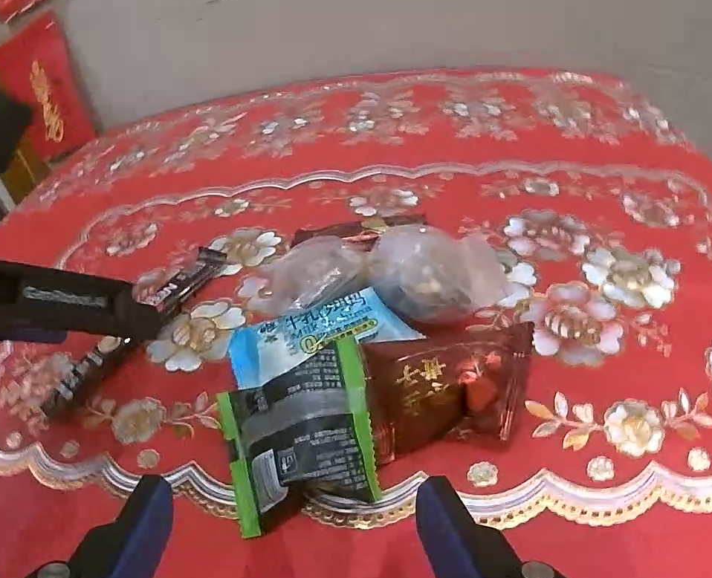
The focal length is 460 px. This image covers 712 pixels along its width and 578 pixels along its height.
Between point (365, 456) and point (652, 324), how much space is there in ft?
0.564

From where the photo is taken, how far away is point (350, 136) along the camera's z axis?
42.8 centimetres

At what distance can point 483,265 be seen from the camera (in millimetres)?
207

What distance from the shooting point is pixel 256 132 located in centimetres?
48.1

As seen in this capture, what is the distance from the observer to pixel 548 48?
1.777 ft

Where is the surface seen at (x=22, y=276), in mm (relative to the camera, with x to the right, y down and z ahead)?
(-112, -9, 126)

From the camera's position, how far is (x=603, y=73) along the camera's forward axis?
1.787 ft

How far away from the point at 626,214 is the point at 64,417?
0.387 meters

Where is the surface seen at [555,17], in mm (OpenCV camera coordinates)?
(286, -384, 510)

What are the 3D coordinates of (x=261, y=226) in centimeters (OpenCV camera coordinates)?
(-6.7, -4.6, 32.3)

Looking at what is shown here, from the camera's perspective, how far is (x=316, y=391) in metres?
0.162

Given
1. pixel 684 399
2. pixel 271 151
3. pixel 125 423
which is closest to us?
pixel 684 399

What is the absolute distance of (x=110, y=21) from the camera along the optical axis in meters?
0.557

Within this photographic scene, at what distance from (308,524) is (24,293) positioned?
136 millimetres

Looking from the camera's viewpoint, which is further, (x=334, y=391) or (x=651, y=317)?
(x=651, y=317)

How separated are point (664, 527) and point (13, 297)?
25.6cm

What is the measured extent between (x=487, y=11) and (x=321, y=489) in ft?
2.041

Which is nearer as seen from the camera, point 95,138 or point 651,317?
point 651,317

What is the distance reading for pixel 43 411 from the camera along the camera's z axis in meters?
0.214

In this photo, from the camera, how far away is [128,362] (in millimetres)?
238

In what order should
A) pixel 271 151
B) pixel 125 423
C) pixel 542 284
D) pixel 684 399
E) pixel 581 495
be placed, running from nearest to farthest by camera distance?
pixel 581 495 → pixel 684 399 → pixel 125 423 → pixel 542 284 → pixel 271 151

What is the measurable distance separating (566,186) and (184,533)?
0.333 m
